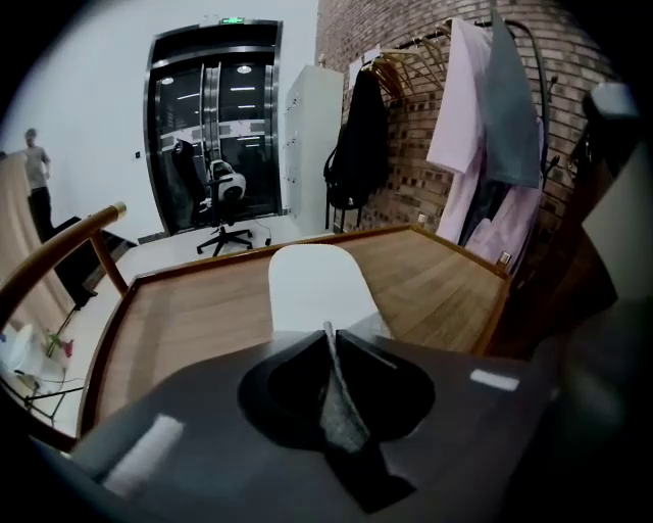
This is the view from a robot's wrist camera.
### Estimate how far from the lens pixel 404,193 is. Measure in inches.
36.9 in.

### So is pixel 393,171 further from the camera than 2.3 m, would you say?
No.

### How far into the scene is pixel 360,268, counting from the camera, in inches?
9.2 in.

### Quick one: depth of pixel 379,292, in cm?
18.9 cm.

